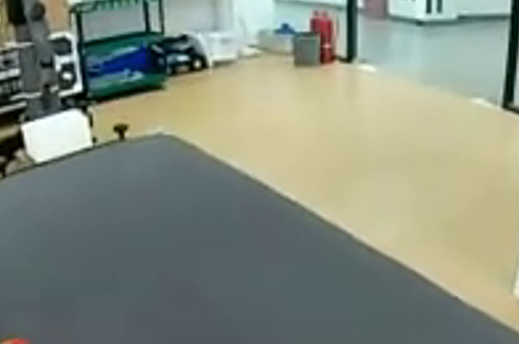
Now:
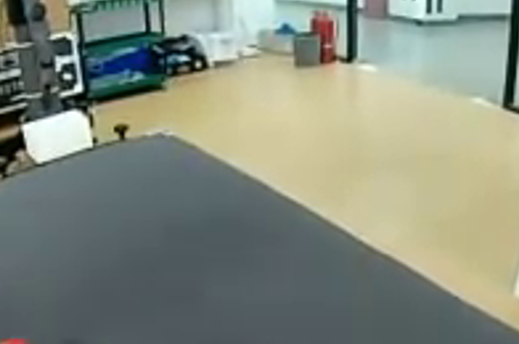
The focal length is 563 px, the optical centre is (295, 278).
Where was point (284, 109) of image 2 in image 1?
[284, 109]
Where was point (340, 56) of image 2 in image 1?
[339, 56]
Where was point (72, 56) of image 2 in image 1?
[72, 56]
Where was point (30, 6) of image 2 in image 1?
[29, 6]
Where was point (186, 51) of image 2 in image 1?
[185, 51]
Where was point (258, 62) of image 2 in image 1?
[257, 61]
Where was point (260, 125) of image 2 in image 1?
[260, 125]
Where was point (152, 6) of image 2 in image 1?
[151, 6]
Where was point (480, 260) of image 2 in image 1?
[479, 260]
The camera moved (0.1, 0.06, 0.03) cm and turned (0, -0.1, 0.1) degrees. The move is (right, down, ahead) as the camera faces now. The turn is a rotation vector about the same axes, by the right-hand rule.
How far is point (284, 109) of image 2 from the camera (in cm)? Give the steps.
Match in image 1: (284, 109)
Lens distortion: too large to triangulate
Depth by eye: about 322.6 cm
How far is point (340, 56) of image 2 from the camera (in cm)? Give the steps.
Match in image 1: (339, 56)
Lens distortion: too large to triangulate
Depth by eye: about 418.0 cm
